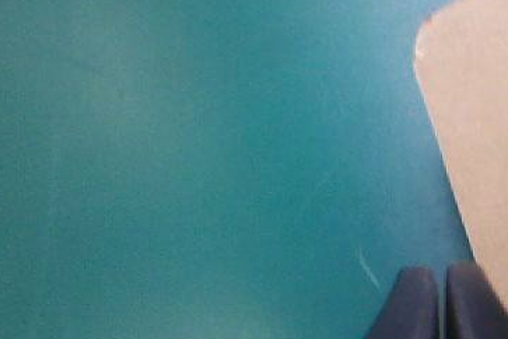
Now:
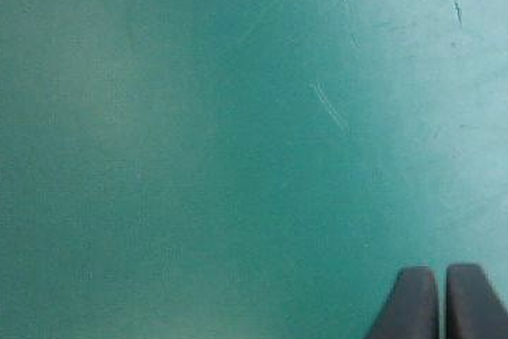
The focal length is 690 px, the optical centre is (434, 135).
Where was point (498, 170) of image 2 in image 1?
hidden
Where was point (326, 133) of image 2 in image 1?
[367, 297]
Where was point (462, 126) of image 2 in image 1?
hidden
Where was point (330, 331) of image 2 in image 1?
out of view
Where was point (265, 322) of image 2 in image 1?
out of view
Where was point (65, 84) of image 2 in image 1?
[157, 250]
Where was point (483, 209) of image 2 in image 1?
out of view
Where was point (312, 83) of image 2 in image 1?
[355, 253]
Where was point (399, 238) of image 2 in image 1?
out of view
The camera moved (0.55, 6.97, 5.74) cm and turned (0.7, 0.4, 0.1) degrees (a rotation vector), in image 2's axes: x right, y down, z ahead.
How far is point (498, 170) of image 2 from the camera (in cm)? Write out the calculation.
Same point in image 1: hidden, so can't triangulate
Depth by eye ≈ 21.5 cm
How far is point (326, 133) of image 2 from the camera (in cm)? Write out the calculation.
Same point in image 1: (367, 297)
Lens distortion: small
With the camera's turn undone = (367, 297) rotated by (-0.7, -0.4, -0.1) degrees = (362, 306)
Parallax in y = 306 - 133 = 173 px
Pixels from centre = 306 - 135 = 171 px
Depth = (focal length · move down - pixels from centre · move ahead) / parallax = (690 · 6.97 - 171 · 5.74) / 173 = (4809.3 - 981.54) / 173 = 3827.76 / 173 = 22.1 cm
